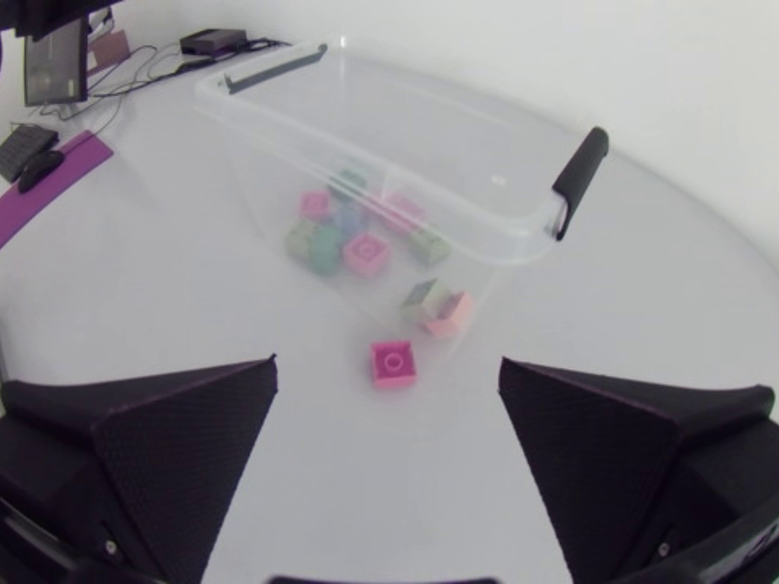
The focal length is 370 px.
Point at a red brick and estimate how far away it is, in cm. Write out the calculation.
Location: (395, 365)
Endpoints: (370, 365), (414, 365)
Size in pixels = 414 − 370 = 44 px
True size ≈ 3.3 cm
Distance from the camera = focal length × true size ÷ size in pixels = 370 × 3.3 ÷ 44 = 27.8 cm
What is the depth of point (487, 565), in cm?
19.2
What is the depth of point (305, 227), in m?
0.284
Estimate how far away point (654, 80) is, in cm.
44.0
